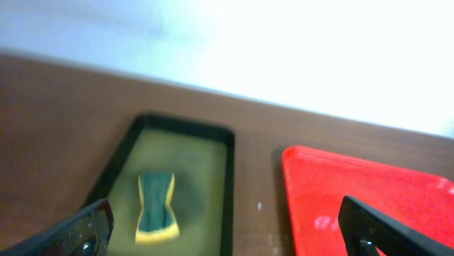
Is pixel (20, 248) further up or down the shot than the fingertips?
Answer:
Down
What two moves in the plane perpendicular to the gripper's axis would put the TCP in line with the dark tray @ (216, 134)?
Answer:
0.9 inches left and 5.5 inches down
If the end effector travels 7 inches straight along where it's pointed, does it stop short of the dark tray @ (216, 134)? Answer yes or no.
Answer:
Yes
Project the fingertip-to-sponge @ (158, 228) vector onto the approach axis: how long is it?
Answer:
5.1 inches
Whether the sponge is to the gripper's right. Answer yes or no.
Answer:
No
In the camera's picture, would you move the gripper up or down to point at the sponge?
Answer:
Down
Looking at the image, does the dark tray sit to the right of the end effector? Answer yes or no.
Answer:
No
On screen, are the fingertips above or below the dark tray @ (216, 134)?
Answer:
Below
